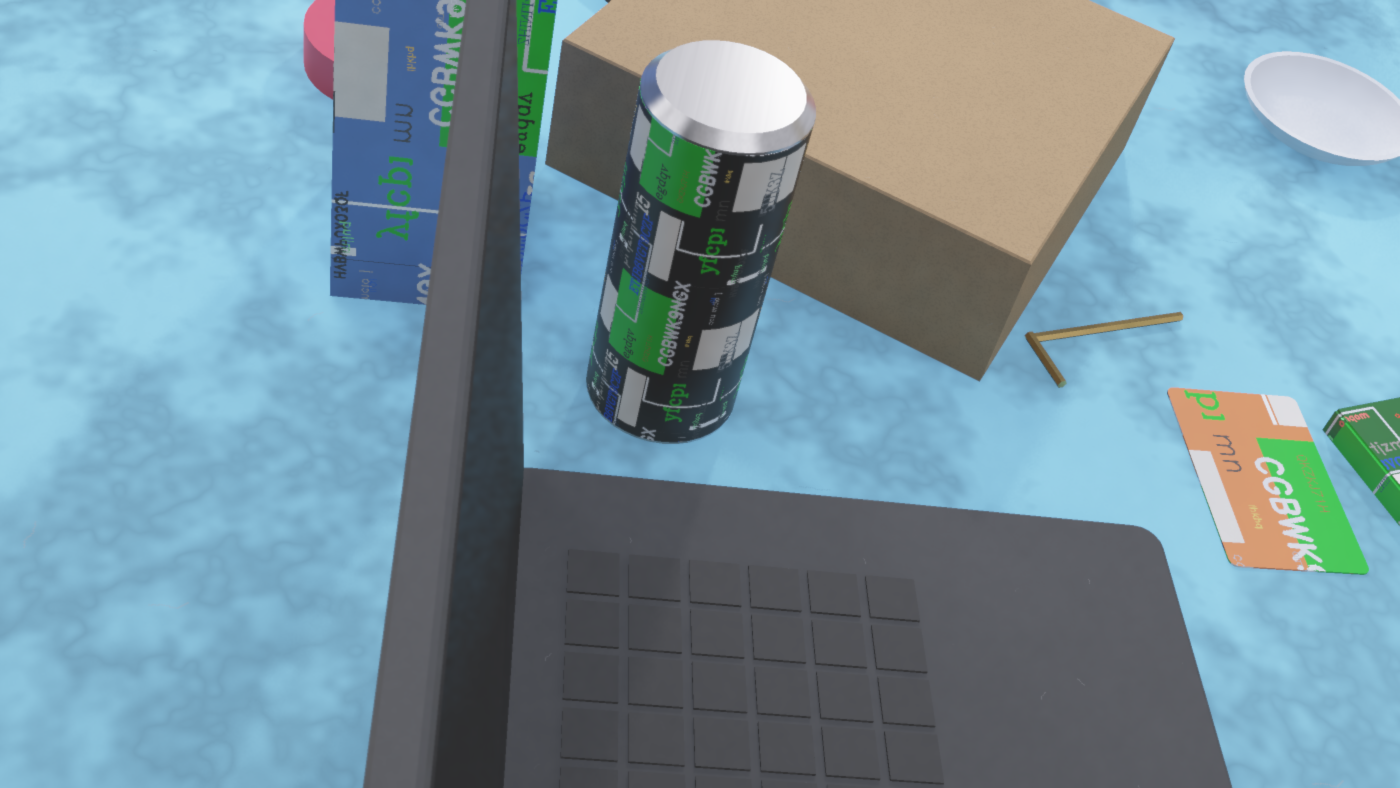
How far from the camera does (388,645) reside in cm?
22.6

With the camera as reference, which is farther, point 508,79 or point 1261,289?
point 1261,289

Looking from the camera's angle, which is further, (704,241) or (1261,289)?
(1261,289)

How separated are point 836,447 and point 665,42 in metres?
0.17

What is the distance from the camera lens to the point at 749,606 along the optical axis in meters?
0.49

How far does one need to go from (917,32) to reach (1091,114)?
0.08 m

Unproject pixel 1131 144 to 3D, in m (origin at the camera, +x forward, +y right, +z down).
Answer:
(0.727, 0.196, -0.114)

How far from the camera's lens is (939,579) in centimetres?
51.4

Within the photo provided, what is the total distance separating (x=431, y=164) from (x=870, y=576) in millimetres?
197

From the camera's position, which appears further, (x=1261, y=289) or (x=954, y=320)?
(x=1261, y=289)

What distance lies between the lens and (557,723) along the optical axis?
453mm

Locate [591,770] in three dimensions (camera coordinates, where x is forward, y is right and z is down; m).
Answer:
(0.443, -0.030, 0.104)

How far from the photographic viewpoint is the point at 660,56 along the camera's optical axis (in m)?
0.48

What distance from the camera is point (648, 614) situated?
1.584 feet

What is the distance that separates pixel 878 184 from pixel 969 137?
5.3 centimetres

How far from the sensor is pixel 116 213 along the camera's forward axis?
0.58 meters

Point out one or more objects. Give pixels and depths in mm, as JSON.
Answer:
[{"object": "box", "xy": [900, 142], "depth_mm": 591}, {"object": "bowl", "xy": [1324, 108], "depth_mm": 771}]

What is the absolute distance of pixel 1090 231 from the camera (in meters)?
0.68
